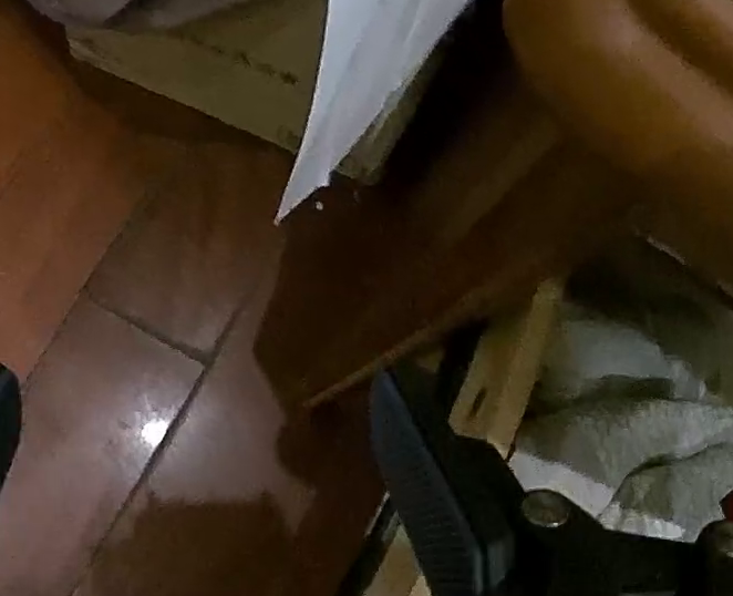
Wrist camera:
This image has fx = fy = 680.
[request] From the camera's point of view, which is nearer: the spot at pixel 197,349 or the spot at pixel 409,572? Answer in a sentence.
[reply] The closer one is the spot at pixel 409,572.
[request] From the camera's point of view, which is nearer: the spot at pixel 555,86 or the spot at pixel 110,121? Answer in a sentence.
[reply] The closer one is the spot at pixel 555,86.
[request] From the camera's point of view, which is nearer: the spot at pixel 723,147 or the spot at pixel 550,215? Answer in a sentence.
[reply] The closer one is the spot at pixel 723,147.
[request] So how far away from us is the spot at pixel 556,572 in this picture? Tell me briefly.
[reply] Looks like 0.075 metres.
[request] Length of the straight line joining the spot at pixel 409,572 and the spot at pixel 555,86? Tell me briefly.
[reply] Close to 0.161 metres.
